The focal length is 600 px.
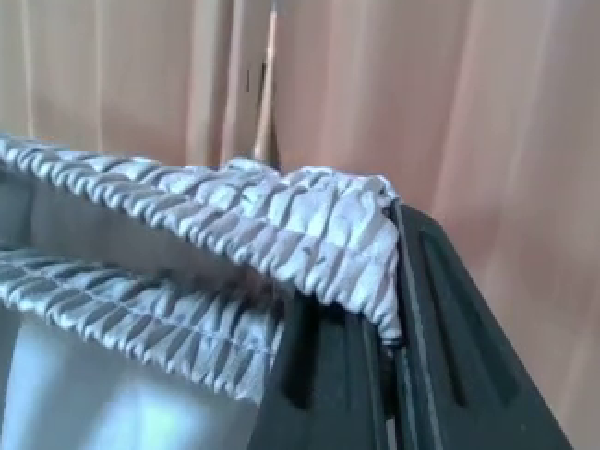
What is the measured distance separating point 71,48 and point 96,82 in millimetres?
53

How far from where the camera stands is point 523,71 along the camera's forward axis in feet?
1.816

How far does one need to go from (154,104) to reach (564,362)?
22.01 inches

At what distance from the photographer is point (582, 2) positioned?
0.516 m

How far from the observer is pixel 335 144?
0.660m

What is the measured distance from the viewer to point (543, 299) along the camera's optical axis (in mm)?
603

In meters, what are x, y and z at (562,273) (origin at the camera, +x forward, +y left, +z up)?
(0.588, -0.265, -0.050)

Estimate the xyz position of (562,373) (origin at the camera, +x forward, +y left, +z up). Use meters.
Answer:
(0.616, -0.280, -0.159)

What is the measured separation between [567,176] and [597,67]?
0.102 m

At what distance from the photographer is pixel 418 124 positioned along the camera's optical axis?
61.2cm

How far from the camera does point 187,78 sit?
2.352 ft

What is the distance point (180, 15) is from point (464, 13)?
12.65 inches

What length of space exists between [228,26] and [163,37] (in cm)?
8.7

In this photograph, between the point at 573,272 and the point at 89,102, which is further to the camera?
the point at 89,102

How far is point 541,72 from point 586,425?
14.73 inches

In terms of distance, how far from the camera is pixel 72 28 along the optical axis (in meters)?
0.775

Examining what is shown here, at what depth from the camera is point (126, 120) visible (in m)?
0.777

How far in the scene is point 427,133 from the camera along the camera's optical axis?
2.001ft

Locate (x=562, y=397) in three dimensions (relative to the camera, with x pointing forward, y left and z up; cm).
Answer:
(62.3, -28.4, -18.7)
